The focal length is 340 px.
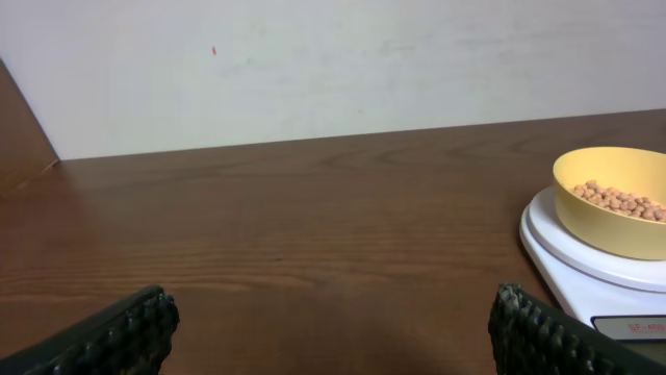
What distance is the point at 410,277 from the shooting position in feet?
1.015

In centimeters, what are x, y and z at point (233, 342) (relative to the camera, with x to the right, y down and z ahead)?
(-8.1, 12.3, 26.7)

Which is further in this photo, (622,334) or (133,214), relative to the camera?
(133,214)

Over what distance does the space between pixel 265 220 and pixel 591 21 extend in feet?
1.897

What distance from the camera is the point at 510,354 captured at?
86 millimetres

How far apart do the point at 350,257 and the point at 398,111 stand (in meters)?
0.337

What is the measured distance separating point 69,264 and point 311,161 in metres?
0.327

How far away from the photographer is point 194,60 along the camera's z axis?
54.7 cm

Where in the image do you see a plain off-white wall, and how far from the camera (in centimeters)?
[312,63], 54.8 centimeters

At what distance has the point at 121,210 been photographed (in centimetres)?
45.2

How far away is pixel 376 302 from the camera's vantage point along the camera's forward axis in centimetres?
28.8

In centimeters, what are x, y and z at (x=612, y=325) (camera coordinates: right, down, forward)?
(19.1, 9.5, 23.0)

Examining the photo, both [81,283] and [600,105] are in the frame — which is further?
[600,105]

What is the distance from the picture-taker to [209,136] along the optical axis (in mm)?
615

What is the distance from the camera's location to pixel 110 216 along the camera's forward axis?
444 millimetres

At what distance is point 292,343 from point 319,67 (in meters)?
0.430

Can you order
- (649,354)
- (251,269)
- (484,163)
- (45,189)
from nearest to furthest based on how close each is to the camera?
(649,354) → (251,269) → (484,163) → (45,189)

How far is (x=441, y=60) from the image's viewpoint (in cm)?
54.7
